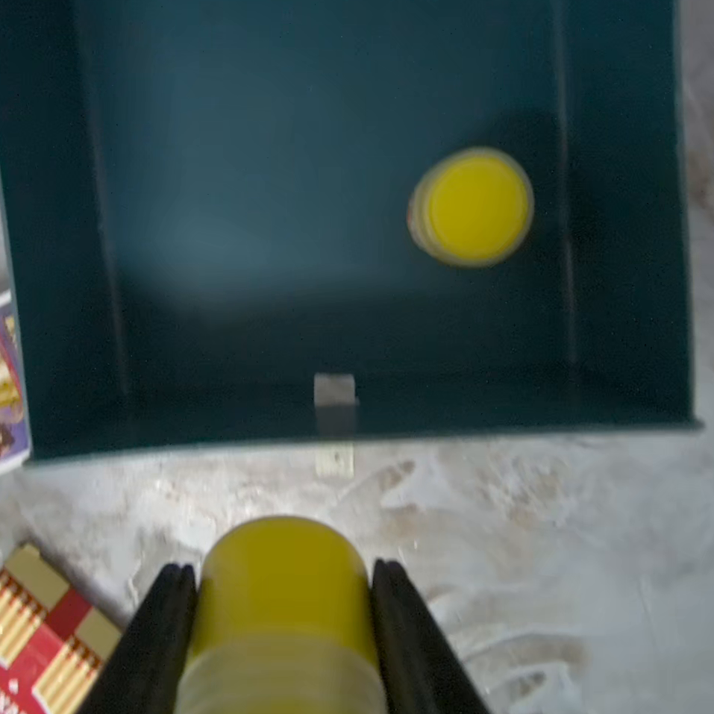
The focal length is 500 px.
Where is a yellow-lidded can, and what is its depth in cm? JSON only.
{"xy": [471, 204], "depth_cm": 15.4}
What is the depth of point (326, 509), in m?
0.204
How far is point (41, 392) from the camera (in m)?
0.156
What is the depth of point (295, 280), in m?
0.197
